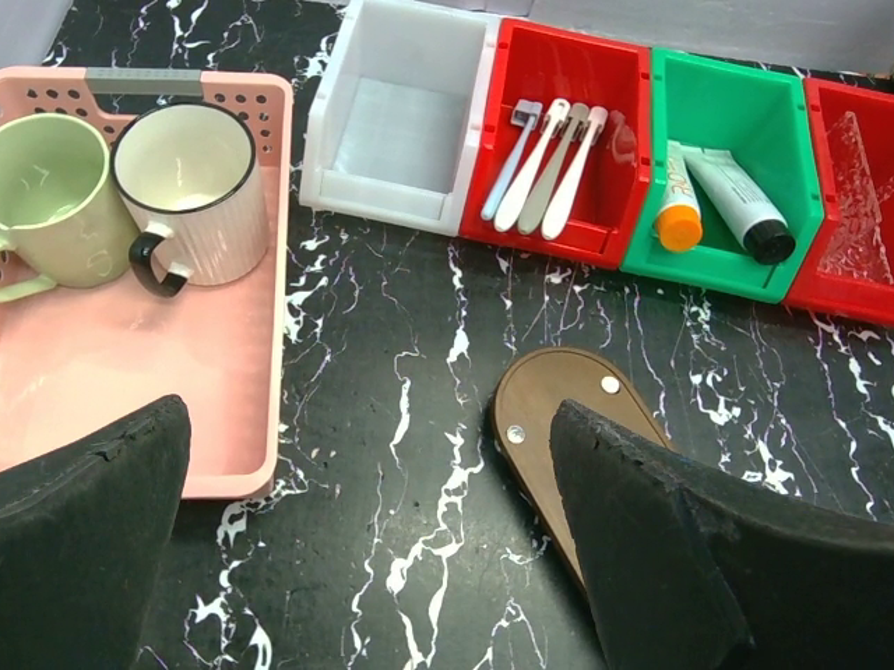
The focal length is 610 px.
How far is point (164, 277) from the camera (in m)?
0.402
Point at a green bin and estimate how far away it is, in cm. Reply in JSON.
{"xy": [728, 105], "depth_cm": 48.8}
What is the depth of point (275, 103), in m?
0.431
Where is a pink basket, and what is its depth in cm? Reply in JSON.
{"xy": [13, 376], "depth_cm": 39.7}
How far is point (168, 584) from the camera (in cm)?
35.4
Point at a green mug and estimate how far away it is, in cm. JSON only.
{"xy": [38, 187], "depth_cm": 40.6}
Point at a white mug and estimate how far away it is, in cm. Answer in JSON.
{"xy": [186, 173], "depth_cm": 40.4}
